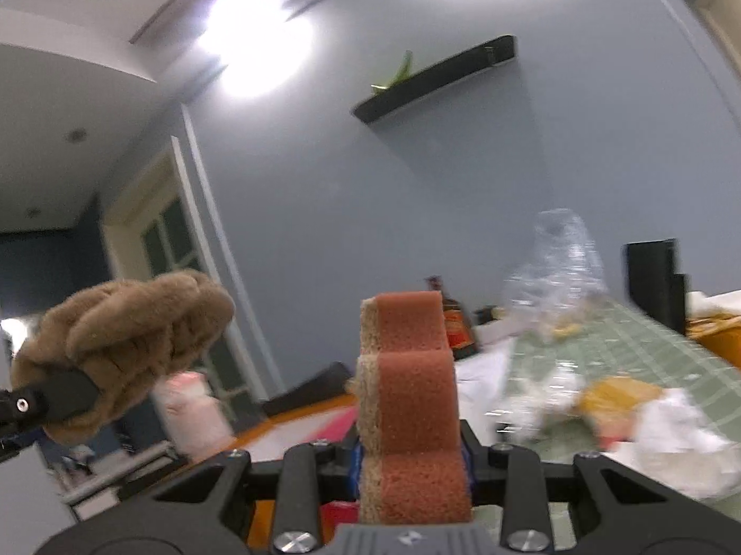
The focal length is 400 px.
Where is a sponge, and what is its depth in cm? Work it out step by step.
Pixel: (414, 401)
Edges: (358, 410), (458, 406)
Size in the image = √((458 − 358)² + (410 − 406)²) = 100 px
Actual size ≈ 2.8 cm
Distance = focal length × actual size / size in the image = 400 × 2.8 / 100 = 11.2 cm
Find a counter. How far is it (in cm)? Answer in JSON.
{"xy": [711, 368], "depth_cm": 35.3}
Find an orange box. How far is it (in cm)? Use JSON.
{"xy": [292, 427], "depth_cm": 59.9}
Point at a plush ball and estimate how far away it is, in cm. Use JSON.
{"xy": [128, 342], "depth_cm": 14.4}
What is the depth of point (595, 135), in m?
1.06
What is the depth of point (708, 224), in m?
1.00
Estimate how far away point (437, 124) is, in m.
1.19
